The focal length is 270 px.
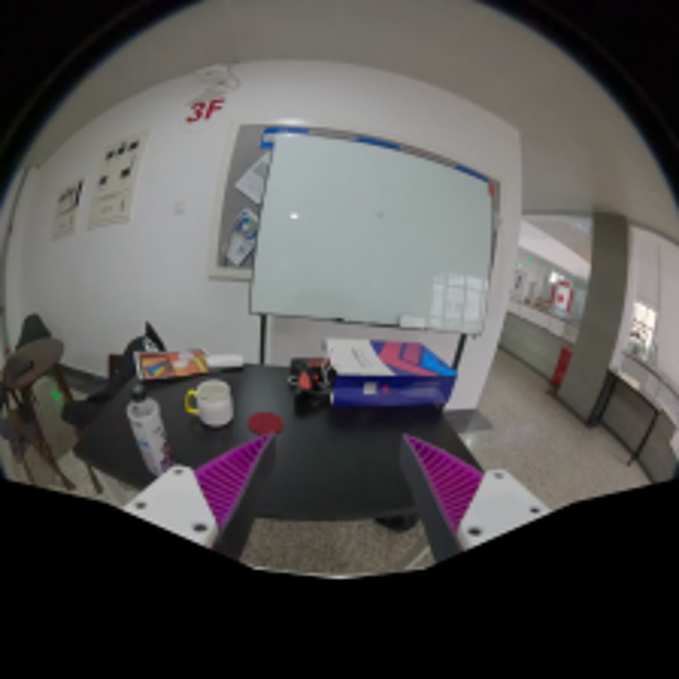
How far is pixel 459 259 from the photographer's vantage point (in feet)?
3.94

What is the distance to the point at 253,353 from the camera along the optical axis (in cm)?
166.7

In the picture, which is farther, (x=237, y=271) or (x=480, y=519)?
(x=237, y=271)

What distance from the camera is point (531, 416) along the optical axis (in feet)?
7.12

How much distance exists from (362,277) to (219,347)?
105.9 centimetres

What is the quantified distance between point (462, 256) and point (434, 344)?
0.73 m

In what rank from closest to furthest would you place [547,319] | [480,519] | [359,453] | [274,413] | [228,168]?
1. [480,519]
2. [359,453]
3. [274,413]
4. [228,168]
5. [547,319]

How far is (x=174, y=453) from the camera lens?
444 mm

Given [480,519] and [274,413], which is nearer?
[480,519]

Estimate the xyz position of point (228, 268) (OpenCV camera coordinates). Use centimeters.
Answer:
(-66.2, -41.9, 144.6)

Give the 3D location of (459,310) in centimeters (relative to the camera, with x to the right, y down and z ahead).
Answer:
(61.1, -14.3, 126.0)

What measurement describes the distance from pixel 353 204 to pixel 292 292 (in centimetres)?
48.3

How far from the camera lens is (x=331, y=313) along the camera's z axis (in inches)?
46.45

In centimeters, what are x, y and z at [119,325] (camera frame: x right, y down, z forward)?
(-165.3, -9.5, 145.8)

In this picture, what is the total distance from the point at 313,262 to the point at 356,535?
4.293 feet

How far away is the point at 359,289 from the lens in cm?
117.2

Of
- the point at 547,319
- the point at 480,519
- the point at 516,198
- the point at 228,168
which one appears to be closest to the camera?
the point at 480,519

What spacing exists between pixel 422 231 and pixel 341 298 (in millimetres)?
512

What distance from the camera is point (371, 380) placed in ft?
2.47

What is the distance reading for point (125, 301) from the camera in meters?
1.41

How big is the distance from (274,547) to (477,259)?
1.74 m

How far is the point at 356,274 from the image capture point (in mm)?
1155

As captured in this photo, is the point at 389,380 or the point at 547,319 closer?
the point at 389,380
